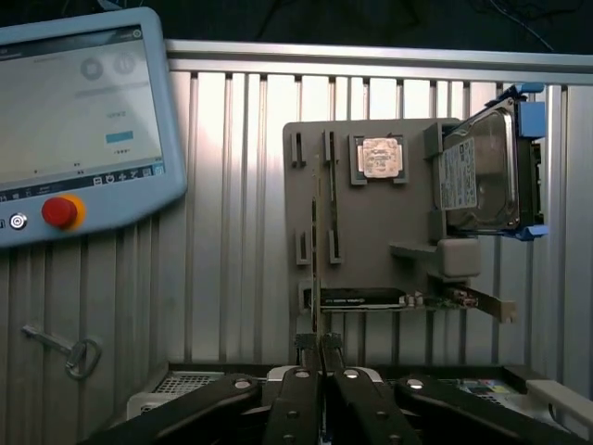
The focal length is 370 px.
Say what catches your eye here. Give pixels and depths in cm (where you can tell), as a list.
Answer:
- ram (319, 240)
- key (74, 352): 40.5 cm
- teach pendant (74, 120): 38.2 cm
- tray (371, 232): 41.3 cm

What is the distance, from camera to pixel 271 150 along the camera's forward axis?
0.42 metres

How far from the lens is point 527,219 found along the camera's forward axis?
26.9 cm

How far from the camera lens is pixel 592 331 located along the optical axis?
0.43 meters

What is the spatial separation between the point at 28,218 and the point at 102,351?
164 mm

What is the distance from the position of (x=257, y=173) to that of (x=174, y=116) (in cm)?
10.7

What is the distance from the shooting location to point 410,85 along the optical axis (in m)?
0.43

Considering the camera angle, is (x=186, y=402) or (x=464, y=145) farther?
(x=464, y=145)

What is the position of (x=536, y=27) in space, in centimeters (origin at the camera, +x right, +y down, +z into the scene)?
(87.1, -72.0, 130.1)

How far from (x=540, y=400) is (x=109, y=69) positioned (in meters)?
0.55

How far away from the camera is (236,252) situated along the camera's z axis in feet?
1.36

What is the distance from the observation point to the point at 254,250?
415 millimetres

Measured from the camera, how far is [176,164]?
0.38 metres

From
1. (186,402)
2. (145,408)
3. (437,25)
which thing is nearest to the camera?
(186,402)

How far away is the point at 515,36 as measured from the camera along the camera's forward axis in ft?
4.25

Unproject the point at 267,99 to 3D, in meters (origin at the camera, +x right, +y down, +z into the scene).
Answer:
(-0.033, -0.147, 0.421)

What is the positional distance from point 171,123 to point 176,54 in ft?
0.32

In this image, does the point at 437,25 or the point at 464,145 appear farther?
the point at 437,25
